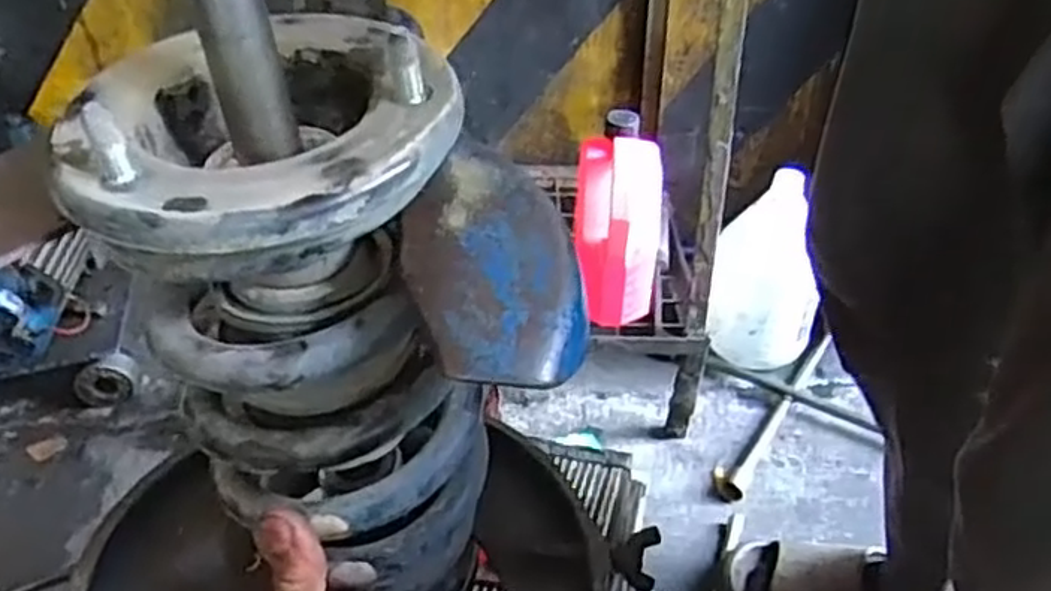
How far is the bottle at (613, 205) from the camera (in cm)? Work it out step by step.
Edges: (618, 109), (618, 328)
Actual size ≈ 25.9 cm
Size in pixels = 328 − 109 = 219 px
Focal length ≈ 920 px
Depth = focal length × actual size / size in pixels = 920 × 25.9 / 219 = 108.8 cm
